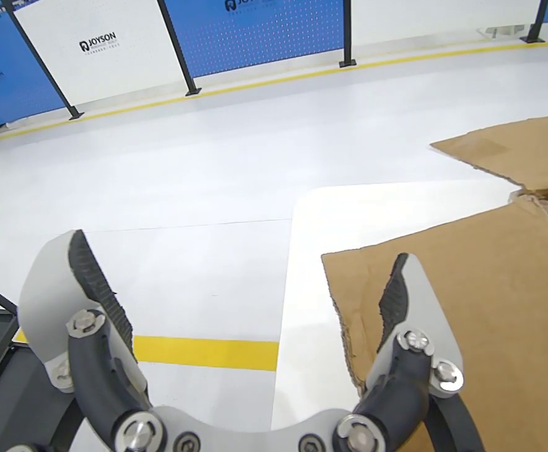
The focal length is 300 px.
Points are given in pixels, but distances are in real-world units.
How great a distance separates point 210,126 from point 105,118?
4.291 ft

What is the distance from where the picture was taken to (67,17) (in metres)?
2.370

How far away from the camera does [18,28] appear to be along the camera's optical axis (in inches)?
95.26

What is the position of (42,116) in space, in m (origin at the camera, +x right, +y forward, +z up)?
(-2.630, 3.124, 1.266)

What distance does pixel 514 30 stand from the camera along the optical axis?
2413 mm

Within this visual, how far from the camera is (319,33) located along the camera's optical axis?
2477mm

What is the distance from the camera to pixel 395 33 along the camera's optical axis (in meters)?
2.462

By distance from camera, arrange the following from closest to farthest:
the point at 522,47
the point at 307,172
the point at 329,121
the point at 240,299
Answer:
the point at 240,299
the point at 307,172
the point at 329,121
the point at 522,47

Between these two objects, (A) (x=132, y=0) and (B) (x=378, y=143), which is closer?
(B) (x=378, y=143)

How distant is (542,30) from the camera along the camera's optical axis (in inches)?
95.94

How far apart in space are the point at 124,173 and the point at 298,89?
4.902ft

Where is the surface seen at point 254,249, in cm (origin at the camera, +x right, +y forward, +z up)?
(-8.7, 129.9, -10.2)

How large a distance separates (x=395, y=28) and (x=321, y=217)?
2705mm

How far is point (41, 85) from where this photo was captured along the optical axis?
2.796m

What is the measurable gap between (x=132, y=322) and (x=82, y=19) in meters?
2.724

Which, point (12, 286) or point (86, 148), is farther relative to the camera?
point (86, 148)

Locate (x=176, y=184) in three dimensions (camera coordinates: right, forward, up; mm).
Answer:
(-582, 1741, 250)

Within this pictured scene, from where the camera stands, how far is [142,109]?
2726mm

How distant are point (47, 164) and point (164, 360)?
2207mm

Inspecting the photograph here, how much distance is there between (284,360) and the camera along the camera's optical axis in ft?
0.898

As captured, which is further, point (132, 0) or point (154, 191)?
point (132, 0)

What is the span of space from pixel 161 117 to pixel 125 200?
1.119 m

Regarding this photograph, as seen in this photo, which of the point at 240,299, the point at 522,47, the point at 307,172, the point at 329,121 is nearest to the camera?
the point at 240,299
